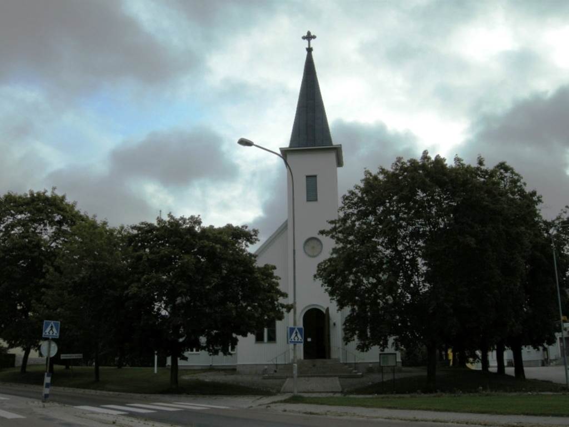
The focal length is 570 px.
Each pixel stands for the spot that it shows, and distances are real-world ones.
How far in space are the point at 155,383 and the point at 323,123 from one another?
21.0m

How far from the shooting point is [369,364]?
36.4m

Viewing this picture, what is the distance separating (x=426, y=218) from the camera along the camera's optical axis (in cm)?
2531

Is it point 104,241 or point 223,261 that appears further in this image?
point 104,241

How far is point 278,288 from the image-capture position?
2950cm

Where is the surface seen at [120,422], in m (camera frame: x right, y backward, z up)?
(-4.05, -14.00, -5.16)

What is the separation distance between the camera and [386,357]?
25.7 meters

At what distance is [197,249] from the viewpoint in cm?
2709

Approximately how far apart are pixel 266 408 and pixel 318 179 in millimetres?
22033

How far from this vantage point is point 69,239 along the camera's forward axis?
123ft

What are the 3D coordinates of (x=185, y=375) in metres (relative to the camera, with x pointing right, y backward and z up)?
(-6.73, -38.69, -11.05)

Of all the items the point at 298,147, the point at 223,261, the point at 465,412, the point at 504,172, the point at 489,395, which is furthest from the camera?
the point at 298,147

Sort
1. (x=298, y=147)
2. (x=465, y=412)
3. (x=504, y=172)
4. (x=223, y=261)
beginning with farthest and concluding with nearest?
(x=298, y=147) → (x=504, y=172) → (x=223, y=261) → (x=465, y=412)

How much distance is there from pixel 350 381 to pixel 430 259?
389 inches

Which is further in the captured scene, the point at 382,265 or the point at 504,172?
the point at 504,172

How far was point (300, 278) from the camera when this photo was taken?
3816 centimetres

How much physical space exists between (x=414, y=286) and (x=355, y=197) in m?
5.14

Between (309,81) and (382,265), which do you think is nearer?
(382,265)

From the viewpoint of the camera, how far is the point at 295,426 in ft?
45.6

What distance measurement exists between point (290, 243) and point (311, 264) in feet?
6.74

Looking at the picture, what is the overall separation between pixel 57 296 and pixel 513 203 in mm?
25886

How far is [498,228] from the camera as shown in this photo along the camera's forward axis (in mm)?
25109

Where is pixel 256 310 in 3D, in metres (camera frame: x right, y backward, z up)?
(-1.36, -27.47, -4.70)
